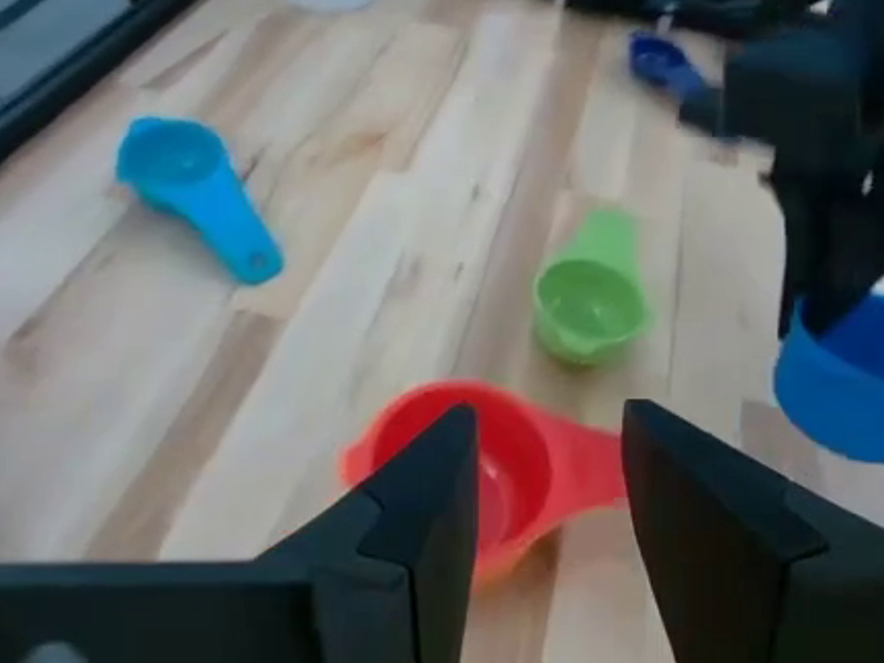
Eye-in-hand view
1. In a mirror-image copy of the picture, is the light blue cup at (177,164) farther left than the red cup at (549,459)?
no
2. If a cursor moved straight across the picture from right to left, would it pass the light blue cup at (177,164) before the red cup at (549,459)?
no
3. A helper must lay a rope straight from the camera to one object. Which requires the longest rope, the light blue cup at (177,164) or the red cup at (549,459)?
the light blue cup
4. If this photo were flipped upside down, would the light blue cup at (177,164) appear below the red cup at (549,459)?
yes
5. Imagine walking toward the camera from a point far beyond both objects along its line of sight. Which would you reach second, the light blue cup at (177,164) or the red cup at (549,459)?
the red cup
